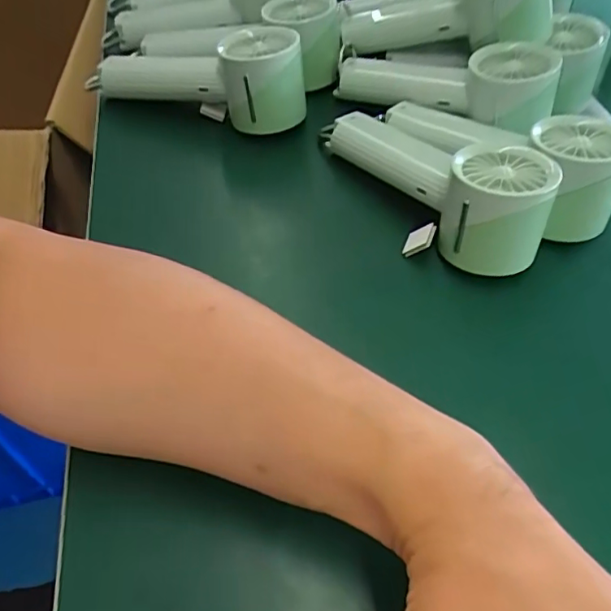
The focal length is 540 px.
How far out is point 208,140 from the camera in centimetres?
44.9

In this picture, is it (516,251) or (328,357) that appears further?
(516,251)

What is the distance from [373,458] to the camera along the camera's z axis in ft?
0.64

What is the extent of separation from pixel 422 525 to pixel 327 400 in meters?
0.06

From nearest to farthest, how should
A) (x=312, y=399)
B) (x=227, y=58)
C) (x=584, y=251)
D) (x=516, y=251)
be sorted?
(x=312, y=399) < (x=516, y=251) < (x=584, y=251) < (x=227, y=58)

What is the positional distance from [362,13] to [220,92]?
6.88 inches

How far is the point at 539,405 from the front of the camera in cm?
34.4

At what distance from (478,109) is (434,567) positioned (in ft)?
1.08

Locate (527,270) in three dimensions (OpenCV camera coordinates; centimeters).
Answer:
(14.3, -2.3, 35.1)

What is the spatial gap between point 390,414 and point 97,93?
0.39 meters

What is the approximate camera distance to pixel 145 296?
0.784ft

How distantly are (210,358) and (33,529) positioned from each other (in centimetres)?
98.8

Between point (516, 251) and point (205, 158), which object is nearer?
point (516, 251)

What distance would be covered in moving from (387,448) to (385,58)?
37.9 centimetres

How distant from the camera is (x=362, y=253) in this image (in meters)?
0.37

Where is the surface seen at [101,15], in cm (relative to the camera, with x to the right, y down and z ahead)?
(-20.5, -29.1, 54.7)

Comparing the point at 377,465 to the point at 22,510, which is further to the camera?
the point at 22,510

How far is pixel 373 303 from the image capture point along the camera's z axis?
372mm

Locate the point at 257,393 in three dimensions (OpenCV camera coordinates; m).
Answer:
(-0.019, 0.035, 0.216)

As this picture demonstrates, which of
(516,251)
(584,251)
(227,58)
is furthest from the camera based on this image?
(227,58)

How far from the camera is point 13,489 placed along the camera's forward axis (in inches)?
38.02

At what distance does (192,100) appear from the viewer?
0.45 meters

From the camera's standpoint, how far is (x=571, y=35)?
0.43 m
